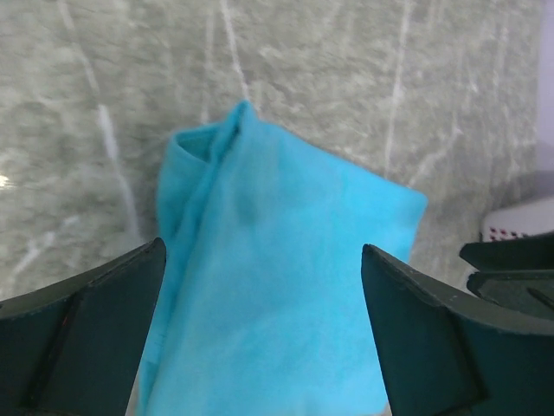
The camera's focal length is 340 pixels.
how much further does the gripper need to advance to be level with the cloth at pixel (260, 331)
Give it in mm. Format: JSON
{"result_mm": 5}

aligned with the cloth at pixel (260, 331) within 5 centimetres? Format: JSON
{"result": false}

